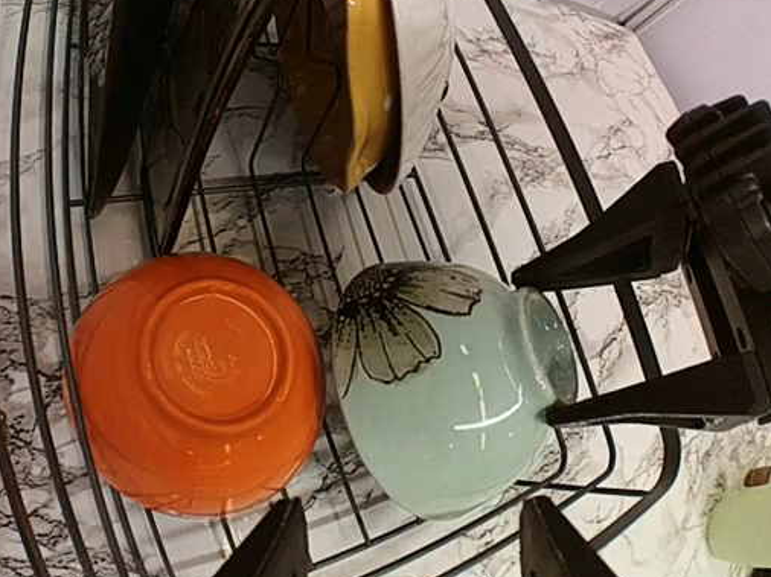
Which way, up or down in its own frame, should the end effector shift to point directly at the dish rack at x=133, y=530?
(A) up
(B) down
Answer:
B
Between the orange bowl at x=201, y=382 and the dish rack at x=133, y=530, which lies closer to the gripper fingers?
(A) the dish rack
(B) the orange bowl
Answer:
B
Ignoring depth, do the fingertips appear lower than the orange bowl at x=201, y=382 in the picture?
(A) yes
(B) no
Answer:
A
